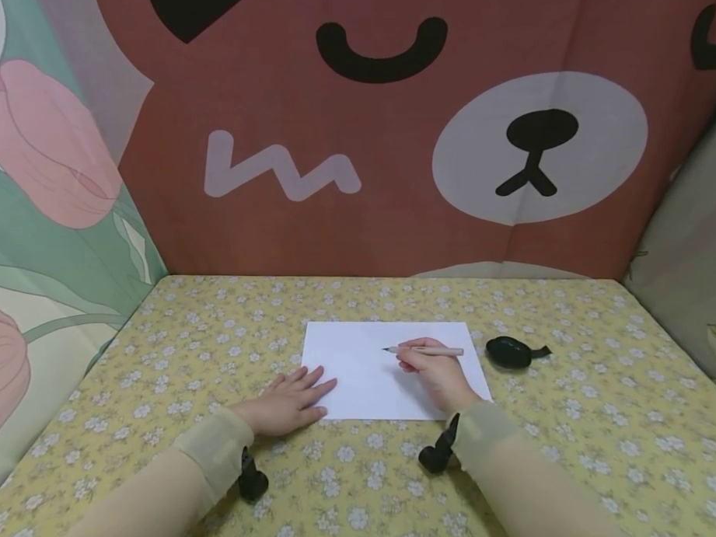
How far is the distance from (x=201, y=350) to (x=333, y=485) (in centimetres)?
33.9

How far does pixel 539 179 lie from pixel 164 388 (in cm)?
74.4

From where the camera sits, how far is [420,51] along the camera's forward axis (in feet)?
1.764

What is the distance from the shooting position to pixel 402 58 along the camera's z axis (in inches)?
21.39

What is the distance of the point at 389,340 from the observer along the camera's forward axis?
2.176 feet

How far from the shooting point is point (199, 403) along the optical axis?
556 mm

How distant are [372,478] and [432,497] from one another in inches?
2.96

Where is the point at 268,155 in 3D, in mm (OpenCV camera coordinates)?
(-161, -225, 655)

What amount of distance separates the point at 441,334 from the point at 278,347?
297 mm

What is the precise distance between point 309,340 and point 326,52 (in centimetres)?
51.2

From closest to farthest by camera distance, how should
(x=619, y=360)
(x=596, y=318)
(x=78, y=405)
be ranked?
(x=78, y=405) < (x=619, y=360) < (x=596, y=318)

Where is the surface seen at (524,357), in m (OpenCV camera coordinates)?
(0.273, 0.162, 0.617)

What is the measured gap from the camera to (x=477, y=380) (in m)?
0.592

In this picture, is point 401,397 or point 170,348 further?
point 170,348

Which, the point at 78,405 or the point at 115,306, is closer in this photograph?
the point at 78,405

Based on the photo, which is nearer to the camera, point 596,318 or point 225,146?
point 225,146

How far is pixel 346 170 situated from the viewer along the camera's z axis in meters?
0.656

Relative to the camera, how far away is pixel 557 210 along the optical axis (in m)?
0.692

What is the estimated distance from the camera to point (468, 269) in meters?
0.799

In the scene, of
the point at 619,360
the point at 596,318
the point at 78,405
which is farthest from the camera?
the point at 596,318

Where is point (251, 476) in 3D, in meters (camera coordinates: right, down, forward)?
(-0.128, 0.277, 0.435)

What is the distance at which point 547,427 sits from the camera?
52.3 cm

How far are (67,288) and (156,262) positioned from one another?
0.806 feet
